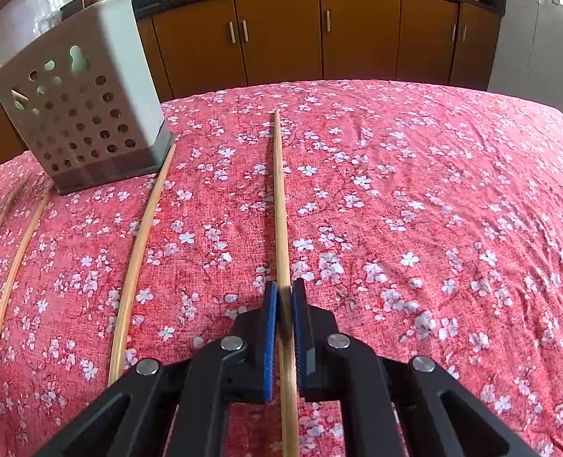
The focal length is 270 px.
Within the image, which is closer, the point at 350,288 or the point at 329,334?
the point at 329,334

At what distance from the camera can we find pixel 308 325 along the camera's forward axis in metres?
0.083

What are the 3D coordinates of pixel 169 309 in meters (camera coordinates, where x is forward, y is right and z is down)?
(0.131, -0.059, 0.043)

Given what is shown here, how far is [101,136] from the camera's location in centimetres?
17.4

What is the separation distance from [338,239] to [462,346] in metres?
0.090

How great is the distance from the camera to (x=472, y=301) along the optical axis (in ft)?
0.388

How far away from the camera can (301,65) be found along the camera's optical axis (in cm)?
117.0

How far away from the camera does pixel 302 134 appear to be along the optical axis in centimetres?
22.1

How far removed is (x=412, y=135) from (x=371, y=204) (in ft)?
0.330

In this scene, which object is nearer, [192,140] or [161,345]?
[161,345]

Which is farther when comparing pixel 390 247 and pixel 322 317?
pixel 390 247

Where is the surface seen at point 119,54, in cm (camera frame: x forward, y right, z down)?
(13.0, -10.8, -11.4)

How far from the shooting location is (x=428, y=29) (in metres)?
1.003

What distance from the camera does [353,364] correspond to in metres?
0.064

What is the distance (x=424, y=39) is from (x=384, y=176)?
4.821ft

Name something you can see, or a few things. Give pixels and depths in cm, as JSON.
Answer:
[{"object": "holder", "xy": [81, 110], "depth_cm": 15.0}, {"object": "loose chopstick", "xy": [139, 261], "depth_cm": 14.9}]

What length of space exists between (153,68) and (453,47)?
161.4 cm

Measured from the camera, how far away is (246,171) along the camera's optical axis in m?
0.196
